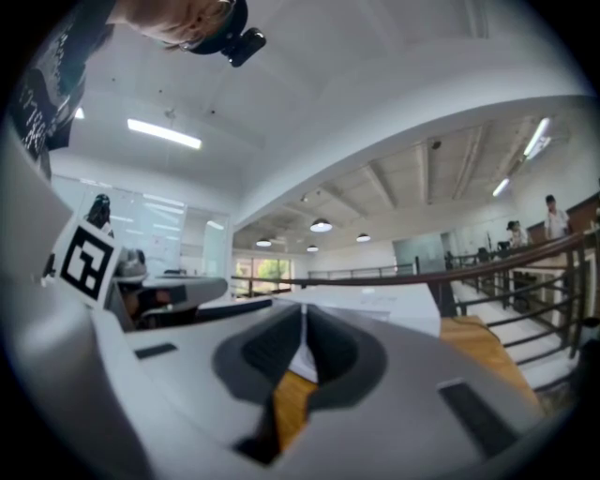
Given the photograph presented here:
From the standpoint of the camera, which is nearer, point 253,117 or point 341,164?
point 341,164

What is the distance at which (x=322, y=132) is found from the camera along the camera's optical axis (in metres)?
1.561

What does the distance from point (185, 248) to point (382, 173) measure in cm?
516.9

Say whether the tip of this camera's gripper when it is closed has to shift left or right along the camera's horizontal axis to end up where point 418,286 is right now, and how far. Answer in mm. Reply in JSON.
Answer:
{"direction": "right", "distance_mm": 360}

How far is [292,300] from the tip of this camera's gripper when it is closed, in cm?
27.3

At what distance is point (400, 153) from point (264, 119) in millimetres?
2930

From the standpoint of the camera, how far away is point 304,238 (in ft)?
19.560

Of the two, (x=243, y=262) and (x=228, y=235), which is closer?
(x=228, y=235)

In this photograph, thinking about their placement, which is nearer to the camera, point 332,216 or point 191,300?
point 191,300

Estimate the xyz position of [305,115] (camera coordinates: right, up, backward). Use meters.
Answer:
(0.058, 1.985, -1.885)

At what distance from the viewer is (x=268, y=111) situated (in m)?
1.982

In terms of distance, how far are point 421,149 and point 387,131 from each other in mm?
2276

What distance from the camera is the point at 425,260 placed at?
149.32 inches

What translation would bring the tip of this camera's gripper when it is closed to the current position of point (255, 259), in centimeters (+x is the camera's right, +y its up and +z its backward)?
(-176.3, -80.5, -510.6)

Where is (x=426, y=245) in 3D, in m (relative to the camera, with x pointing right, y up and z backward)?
(4.183, -0.279, -3.821)

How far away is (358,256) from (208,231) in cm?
504.8

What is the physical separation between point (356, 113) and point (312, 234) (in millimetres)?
4985

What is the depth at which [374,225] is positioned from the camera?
5.040m

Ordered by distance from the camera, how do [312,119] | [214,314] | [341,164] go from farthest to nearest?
1. [312,119]
2. [341,164]
3. [214,314]

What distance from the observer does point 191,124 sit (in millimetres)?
1699

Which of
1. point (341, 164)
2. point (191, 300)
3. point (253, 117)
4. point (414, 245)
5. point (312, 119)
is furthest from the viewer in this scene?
point (414, 245)

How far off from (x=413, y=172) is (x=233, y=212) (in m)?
4.713

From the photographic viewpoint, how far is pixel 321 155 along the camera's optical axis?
4.943ft

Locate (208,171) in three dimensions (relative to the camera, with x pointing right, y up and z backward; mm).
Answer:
(-2204, 1561, -2803)

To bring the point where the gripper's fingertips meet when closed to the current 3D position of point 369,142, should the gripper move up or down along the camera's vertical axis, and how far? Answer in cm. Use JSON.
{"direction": "up", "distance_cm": 93.2}

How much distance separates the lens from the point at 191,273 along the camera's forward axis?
106.37 inches

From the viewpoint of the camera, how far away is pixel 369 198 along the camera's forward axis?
4.319m
